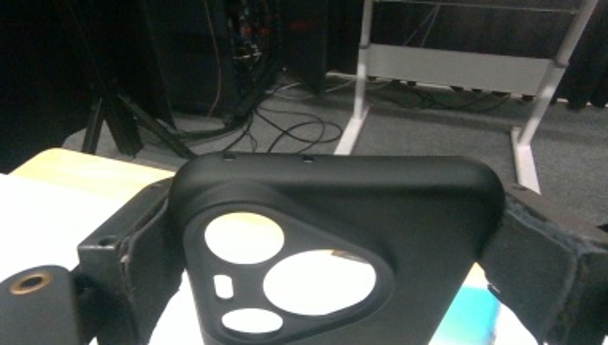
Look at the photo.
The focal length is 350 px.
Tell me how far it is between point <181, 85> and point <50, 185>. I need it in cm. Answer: ~123.1 centimeters
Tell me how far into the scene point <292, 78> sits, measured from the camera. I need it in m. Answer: ~2.182 meters
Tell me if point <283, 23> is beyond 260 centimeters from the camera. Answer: No
